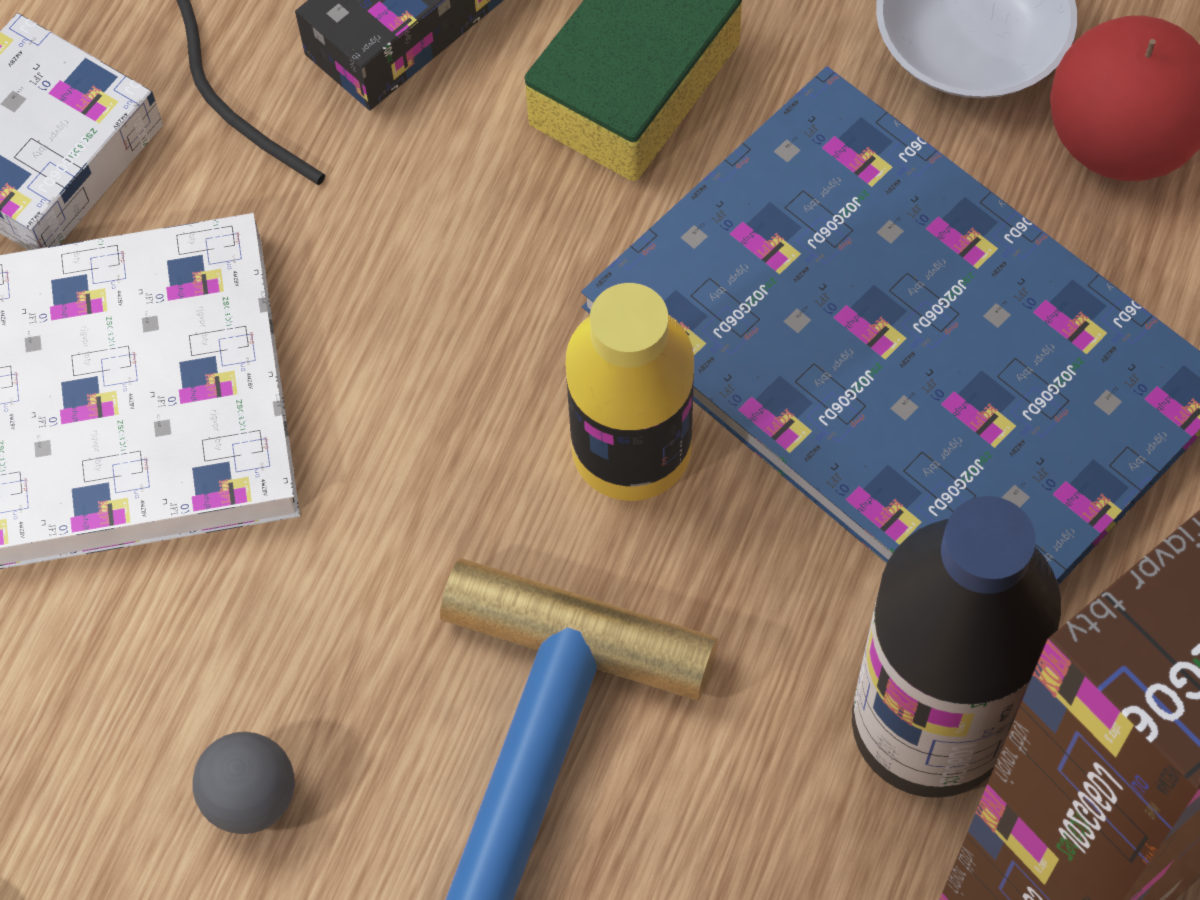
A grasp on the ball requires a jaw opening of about 39 millimeters.
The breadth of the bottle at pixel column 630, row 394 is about 49 millimeters.
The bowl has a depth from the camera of 1108 millimeters.
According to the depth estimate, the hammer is 954 millimeters from the camera.
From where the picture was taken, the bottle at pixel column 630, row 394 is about 939 millimeters away.
